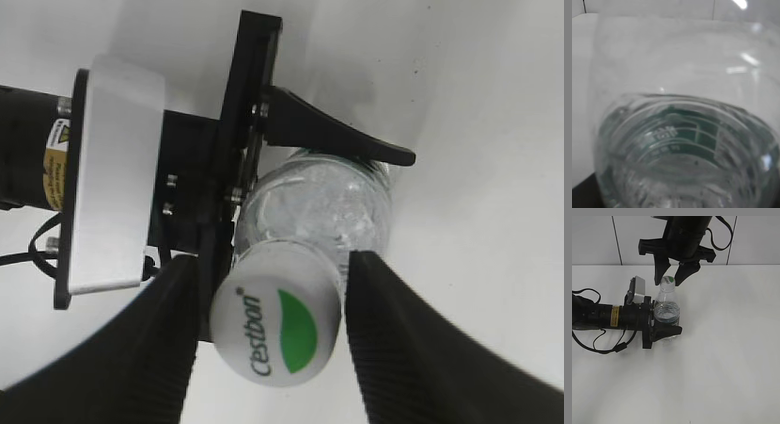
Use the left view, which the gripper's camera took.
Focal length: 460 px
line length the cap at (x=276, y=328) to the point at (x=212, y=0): 8 in
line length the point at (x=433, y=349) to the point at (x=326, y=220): 3 in
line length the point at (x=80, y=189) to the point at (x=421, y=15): 7 in
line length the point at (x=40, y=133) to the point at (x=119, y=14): 5 in
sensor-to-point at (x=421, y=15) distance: 9 in
